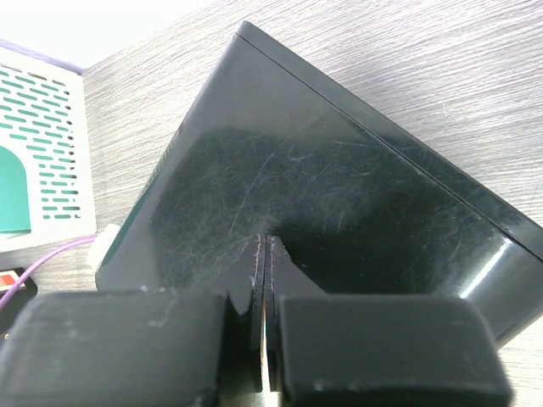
Of the spot at pixel [51, 129] and the spot at pixel [136, 215], which lies nearer to the camera? The spot at pixel [136, 215]
Along the viewing direction, how far away is the spot at pixel [310, 245]? 14.3 cm
Depth to the spot at pixel [81, 304], please. 3.4 cm
